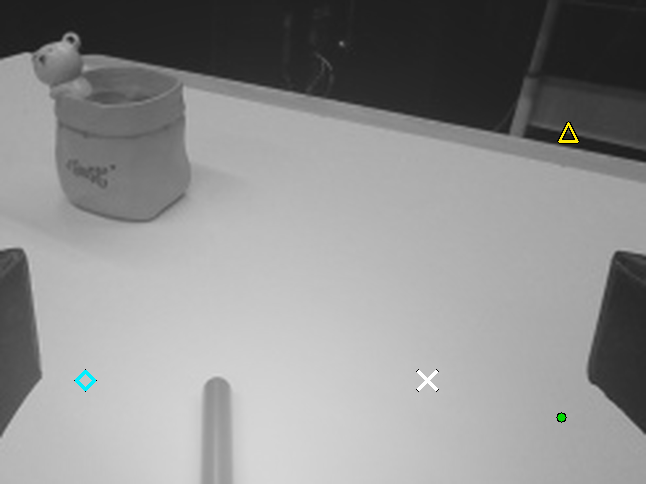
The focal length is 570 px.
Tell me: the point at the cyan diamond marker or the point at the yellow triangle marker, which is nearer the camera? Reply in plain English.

That would be the point at the cyan diamond marker.

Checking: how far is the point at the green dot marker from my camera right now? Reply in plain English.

That's 9.4 inches.

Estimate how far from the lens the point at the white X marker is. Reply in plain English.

Somewhere near 9.8 inches.

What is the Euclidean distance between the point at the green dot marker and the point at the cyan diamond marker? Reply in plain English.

Roughly 7.7 inches in a straight line.

